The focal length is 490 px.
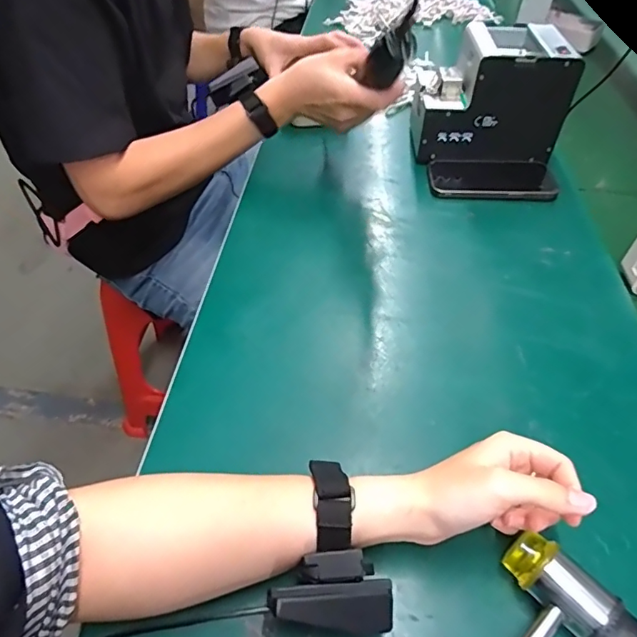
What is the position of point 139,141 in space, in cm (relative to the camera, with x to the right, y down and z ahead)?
(-22.2, -21.9, 61.2)

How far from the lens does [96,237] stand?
804 millimetres

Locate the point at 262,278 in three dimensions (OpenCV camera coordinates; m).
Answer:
(-0.060, -0.044, 0.532)

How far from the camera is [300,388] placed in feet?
1.470

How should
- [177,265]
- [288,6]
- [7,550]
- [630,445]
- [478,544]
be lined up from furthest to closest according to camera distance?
1. [288,6]
2. [177,265]
3. [630,445]
4. [478,544]
5. [7,550]

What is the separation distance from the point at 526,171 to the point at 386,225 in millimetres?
247

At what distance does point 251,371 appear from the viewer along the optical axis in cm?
45.8

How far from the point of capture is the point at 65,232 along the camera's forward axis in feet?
2.709

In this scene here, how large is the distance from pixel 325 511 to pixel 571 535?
188mm

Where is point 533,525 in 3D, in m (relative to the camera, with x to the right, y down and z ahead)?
(0.135, 0.130, 0.310)

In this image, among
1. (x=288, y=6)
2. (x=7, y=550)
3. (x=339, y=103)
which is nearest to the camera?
(x=7, y=550)

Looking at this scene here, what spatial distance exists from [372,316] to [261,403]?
14.4cm

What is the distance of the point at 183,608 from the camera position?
0.973ft

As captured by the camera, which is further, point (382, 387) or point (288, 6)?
point (288, 6)

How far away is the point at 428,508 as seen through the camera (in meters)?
0.306

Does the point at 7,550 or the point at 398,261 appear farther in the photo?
the point at 398,261

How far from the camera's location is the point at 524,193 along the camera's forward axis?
643 mm

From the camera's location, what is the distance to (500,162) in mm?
686

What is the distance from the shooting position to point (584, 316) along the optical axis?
49.0 cm

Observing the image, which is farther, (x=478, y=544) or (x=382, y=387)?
(x=382, y=387)

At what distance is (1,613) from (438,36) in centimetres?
122.1

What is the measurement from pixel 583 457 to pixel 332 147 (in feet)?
1.722

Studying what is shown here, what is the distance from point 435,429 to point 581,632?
0.526 ft
